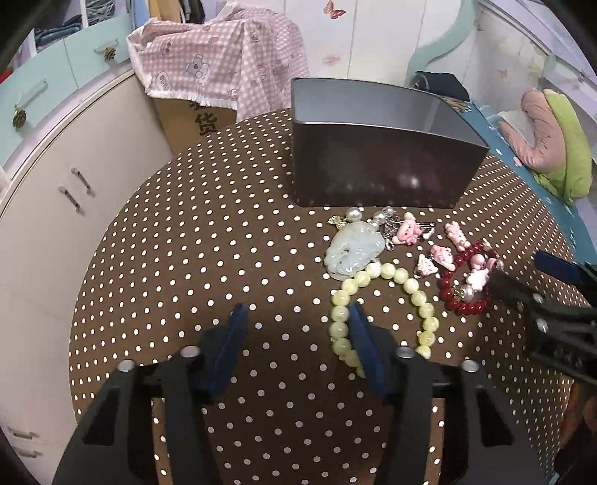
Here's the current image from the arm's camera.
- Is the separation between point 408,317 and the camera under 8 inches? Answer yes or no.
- Yes
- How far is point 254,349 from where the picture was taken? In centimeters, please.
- 11.7 centimeters
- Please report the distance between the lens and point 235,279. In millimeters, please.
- 139 millimeters
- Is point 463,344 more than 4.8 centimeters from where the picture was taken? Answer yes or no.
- Yes
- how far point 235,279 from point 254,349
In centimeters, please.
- 4.5 centimeters
